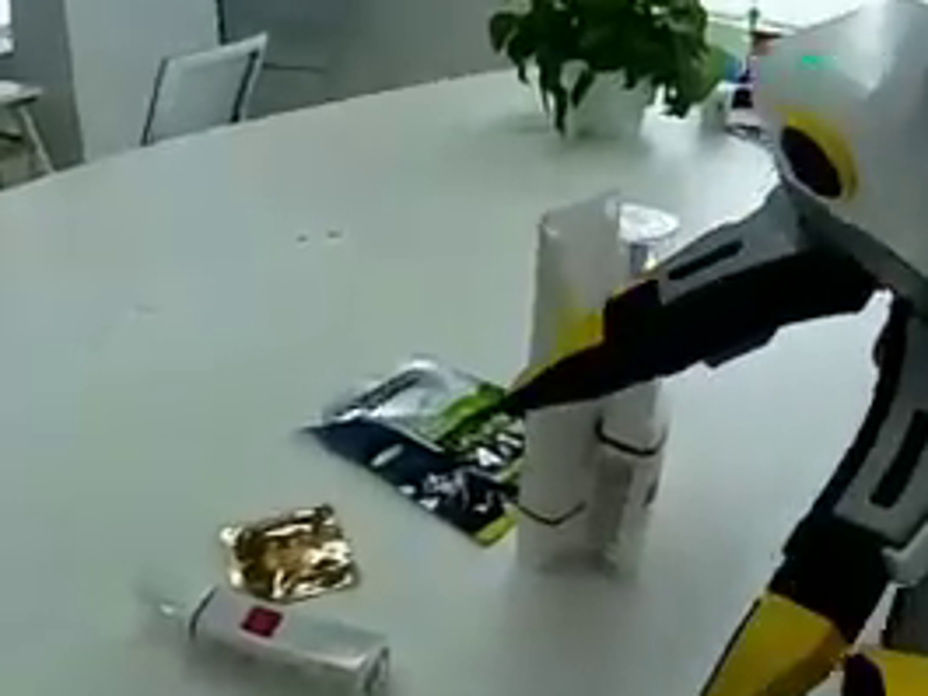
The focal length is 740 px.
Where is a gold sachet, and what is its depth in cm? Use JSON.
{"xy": [281, 550], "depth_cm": 37.3}
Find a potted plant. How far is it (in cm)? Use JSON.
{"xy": [614, 22], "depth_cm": 100.2}
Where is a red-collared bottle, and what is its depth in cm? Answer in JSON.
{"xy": [632, 435], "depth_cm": 30.7}
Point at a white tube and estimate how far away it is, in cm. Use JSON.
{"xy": [558, 470], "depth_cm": 32.7}
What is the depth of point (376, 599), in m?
0.343
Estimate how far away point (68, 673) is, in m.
0.296
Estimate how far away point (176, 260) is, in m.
0.731
